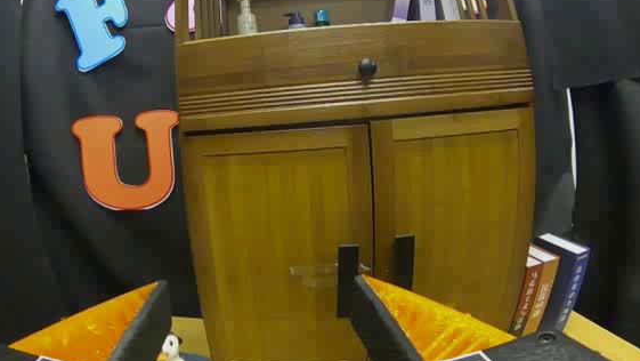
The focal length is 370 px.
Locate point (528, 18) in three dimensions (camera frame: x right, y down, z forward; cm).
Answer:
(76.9, -59.3, 102.2)

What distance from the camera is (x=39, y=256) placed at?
756 millimetres

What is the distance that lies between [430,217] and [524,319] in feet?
1.154

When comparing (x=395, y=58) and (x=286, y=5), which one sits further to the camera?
(x=286, y=5)

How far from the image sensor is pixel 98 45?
0.788m

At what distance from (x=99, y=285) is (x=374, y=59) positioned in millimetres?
1001

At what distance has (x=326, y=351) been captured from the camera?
0.586 meters

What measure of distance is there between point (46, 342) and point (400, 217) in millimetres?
486

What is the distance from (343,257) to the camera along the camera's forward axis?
1.707ft

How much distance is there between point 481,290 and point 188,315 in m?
0.787

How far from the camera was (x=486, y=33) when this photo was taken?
472 millimetres

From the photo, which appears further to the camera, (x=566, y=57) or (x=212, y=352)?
(x=566, y=57)

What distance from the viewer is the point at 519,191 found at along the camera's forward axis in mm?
525

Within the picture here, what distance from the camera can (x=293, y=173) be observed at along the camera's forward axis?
0.506 meters

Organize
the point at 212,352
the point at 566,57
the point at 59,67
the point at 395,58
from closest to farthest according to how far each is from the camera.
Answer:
the point at 395,58
the point at 212,352
the point at 59,67
the point at 566,57

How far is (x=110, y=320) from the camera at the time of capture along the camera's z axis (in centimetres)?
10.7

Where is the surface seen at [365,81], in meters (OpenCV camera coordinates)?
(0.064, -0.149, 0.474)
